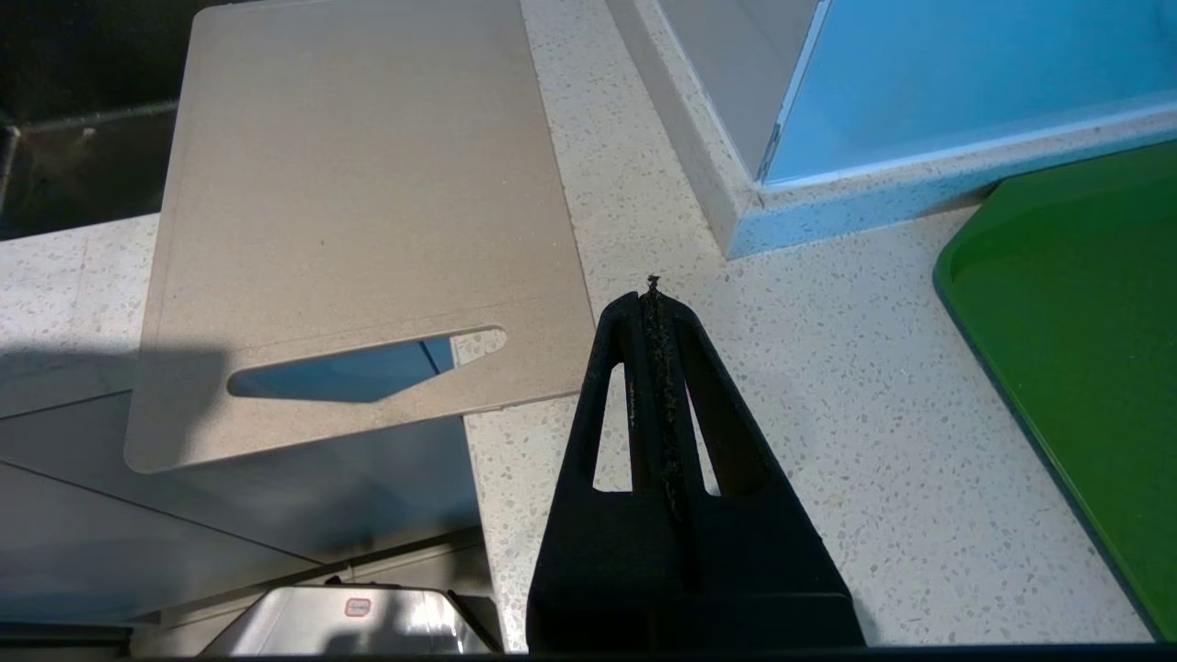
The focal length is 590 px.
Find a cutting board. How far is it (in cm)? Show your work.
Location: (359, 211)
Edges: (157, 245), (557, 171)
Apparent span = sqrt((557 - 157)**2 + (245 - 171)**2) = 407 px
Real span ~ 25.1 cm
Distance = focal length * real span / apparent span = 590 * 25.1 / 407 = 36.4 cm
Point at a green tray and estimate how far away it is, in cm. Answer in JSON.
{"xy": [1085, 349], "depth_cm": 33.2}
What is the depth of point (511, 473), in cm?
30.1
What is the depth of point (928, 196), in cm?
35.7
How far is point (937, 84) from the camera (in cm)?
28.9
